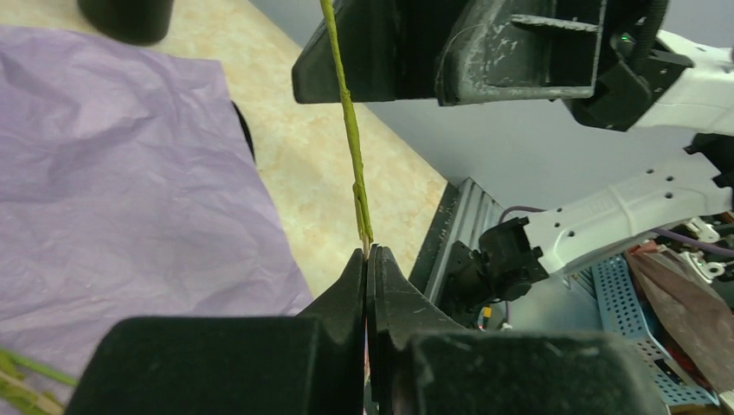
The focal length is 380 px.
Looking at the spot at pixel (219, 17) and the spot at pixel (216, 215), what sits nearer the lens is the spot at pixel (216, 215).
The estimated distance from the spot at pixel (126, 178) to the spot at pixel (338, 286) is three hundred twenty-nine millimetres.
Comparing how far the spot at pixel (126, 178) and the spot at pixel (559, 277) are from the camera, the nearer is the spot at pixel (126, 178).
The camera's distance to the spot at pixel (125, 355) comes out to thirty-one millimetres.
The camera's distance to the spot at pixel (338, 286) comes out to one hundred two millimetres.
